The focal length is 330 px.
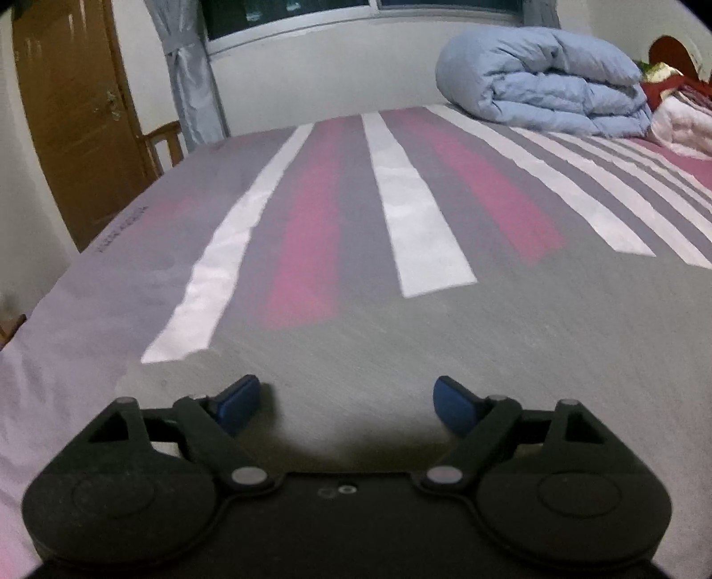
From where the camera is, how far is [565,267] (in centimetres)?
21.8

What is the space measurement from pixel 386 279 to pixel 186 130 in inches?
56.24

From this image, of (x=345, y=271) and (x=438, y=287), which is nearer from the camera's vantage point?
(x=438, y=287)

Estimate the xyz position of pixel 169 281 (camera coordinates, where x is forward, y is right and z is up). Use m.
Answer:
(0.306, -0.184, 0.027)

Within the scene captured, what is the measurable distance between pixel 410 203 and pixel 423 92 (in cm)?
130.4

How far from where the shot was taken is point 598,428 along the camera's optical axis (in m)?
0.071

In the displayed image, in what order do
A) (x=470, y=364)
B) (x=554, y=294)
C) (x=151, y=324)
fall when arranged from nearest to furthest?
(x=470, y=364), (x=554, y=294), (x=151, y=324)

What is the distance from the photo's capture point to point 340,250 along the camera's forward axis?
286 mm

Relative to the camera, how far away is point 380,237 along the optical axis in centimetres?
29.3

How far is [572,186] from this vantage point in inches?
12.73

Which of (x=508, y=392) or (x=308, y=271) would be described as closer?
(x=508, y=392)

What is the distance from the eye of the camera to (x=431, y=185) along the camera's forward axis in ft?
1.201

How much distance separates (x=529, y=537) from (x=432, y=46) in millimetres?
1673

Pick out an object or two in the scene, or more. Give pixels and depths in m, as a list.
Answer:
- grey fabric pants (401, 356): 0.187 m

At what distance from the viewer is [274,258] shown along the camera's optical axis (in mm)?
297

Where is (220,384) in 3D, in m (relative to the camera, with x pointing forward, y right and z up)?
(0.172, -0.071, -0.042)

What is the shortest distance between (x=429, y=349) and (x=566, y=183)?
327mm

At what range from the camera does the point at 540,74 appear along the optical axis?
520 millimetres
